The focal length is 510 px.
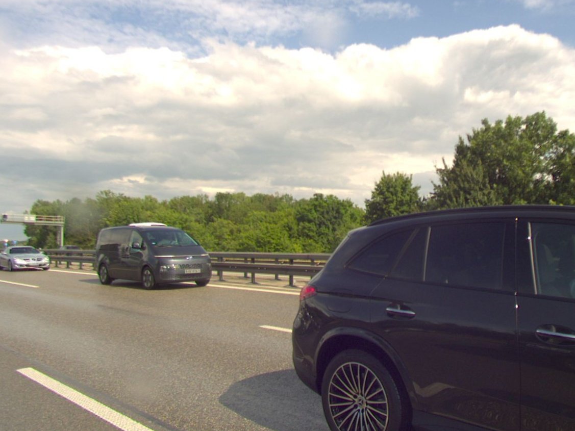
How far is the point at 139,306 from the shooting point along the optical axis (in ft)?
39.6

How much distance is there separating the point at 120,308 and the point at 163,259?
15.0ft

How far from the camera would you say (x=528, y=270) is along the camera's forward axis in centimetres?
351

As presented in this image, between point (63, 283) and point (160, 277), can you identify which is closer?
point (160, 277)

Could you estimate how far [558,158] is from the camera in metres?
35.4

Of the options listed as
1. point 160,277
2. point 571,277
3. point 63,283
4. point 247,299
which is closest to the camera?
point 571,277

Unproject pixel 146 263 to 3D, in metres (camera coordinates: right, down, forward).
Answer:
(-4.17, 1.42, 16.07)

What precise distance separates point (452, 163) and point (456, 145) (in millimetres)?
1798

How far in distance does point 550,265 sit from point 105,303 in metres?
11.5

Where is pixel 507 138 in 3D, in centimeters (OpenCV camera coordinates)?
(1746, -598, 3862)

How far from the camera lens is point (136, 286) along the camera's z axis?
1628 centimetres

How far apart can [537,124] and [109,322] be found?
3665 centimetres

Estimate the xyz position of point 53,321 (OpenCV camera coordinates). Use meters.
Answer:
(-4.27, 1.93, 10.09)

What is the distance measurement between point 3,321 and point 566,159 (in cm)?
3610

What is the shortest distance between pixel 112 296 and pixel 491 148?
3462cm

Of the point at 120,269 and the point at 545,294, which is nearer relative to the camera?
the point at 545,294

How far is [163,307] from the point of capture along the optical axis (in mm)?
11573

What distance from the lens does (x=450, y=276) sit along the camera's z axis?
355 cm

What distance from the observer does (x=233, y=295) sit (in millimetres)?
13821

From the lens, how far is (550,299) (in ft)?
11.2

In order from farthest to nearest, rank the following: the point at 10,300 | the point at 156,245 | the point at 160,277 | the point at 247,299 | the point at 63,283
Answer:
the point at 63,283 > the point at 156,245 > the point at 160,277 > the point at 10,300 > the point at 247,299

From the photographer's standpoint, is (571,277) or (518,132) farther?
(518,132)

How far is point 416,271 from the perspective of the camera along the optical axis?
387 cm
